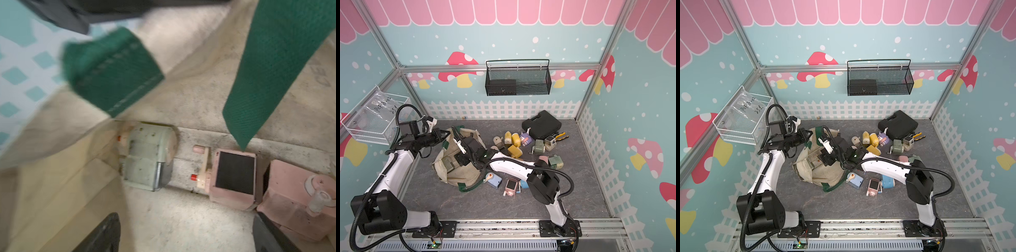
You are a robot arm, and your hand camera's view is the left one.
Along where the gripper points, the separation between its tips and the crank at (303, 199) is 3.0 in.
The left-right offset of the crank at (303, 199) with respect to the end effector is 4.9 in right.
